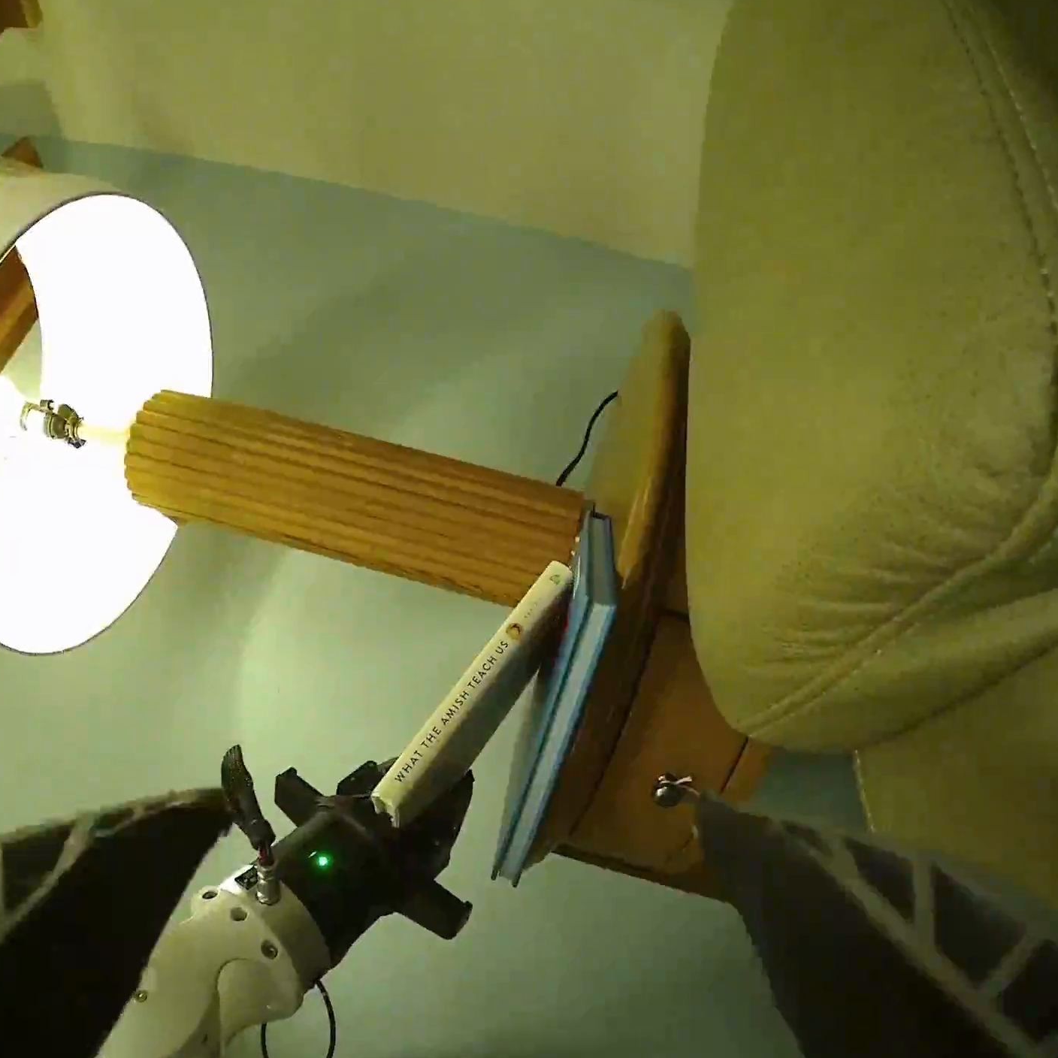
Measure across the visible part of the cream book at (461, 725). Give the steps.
True size ≈ 17.7 cm
Endpoints: (390, 819), (571, 583)
Apparent size = √((571 - 390)² + (819 - 583)²) = 297 px
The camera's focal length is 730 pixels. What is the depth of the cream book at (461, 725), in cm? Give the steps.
Distance = focal length · true size / apparent size = 730 · 17.7 / 297 = 43.5 cm
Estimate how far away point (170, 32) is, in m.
1.106
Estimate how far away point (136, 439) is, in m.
0.648
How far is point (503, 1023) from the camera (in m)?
0.826
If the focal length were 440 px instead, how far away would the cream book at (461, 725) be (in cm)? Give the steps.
Distance = focal length · true size / apparent size = 440 · 17.7 / 297 = 26.2 cm
